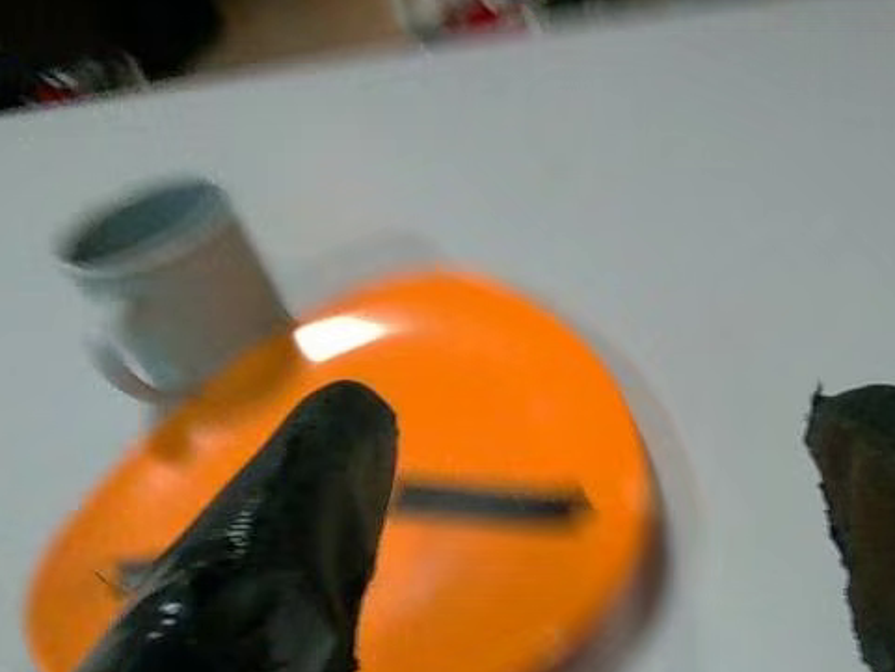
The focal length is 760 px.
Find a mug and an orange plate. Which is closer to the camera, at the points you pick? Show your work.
Mug: pixel (172, 272), depth ≈ 32.3 cm
Orange plate: pixel (462, 631), depth ≈ 23.6 cm
Compare the depths: 23.6 < 32.3
Answer: orange plate
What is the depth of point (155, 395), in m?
0.36
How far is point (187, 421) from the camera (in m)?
0.34
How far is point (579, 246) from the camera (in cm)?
37.9
